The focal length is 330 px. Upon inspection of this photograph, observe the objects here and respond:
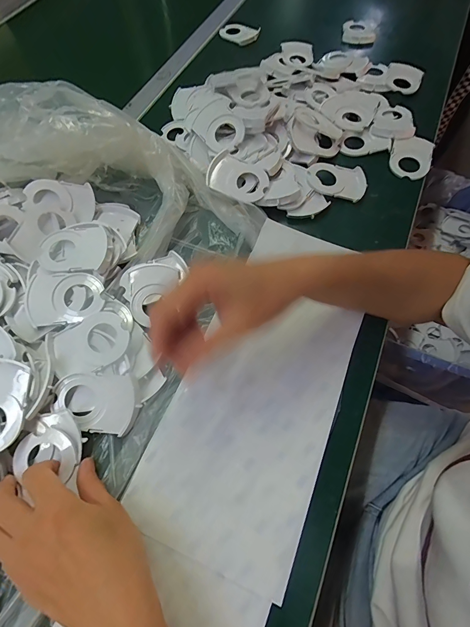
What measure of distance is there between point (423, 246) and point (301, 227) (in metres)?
0.58

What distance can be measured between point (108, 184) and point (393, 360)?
61.9 centimetres

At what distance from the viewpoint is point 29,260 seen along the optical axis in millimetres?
372

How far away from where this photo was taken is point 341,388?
0.33 meters

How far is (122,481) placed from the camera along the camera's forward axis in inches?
11.47

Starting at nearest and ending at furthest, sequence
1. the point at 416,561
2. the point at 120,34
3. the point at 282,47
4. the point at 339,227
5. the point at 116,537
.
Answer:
the point at 116,537 → the point at 416,561 → the point at 339,227 → the point at 282,47 → the point at 120,34

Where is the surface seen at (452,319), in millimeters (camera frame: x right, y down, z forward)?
(215, 6, 323)

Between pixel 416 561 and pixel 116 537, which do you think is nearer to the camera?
pixel 116 537

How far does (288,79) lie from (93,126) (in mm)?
351

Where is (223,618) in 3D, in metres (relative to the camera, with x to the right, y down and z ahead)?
(-0.008, 0.235, 0.253)

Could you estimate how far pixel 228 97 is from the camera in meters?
0.47

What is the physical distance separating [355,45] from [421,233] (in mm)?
474

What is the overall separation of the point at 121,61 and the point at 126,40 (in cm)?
6.3

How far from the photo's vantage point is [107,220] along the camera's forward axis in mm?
425

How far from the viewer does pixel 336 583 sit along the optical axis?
0.40 metres

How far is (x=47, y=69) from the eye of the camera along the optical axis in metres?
1.08

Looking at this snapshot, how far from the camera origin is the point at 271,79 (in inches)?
21.63

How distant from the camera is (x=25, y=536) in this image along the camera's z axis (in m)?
0.23

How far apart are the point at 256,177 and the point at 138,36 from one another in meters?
0.95

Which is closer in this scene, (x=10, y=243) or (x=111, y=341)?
(x=111, y=341)

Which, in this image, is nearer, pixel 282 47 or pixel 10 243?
pixel 10 243

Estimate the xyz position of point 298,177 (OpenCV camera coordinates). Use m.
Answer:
(0.086, -0.184, 0.444)

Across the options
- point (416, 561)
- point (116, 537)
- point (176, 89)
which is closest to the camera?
point (116, 537)
